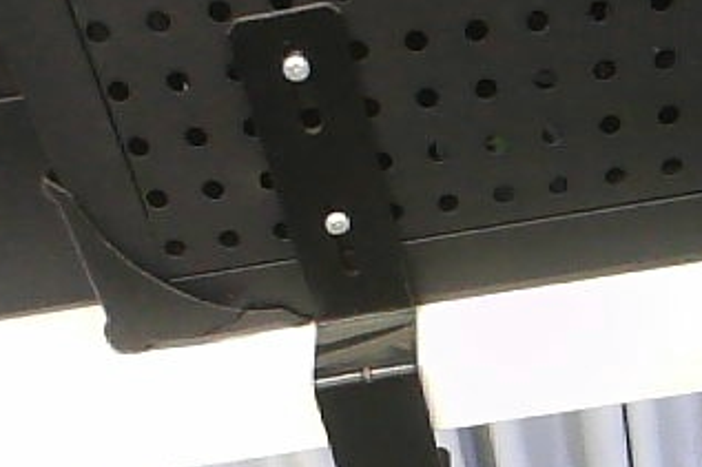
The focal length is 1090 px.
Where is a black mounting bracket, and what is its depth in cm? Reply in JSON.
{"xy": [291, 54], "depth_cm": 28.8}
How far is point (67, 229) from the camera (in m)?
0.351
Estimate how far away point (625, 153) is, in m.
0.310
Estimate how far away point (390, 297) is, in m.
0.330
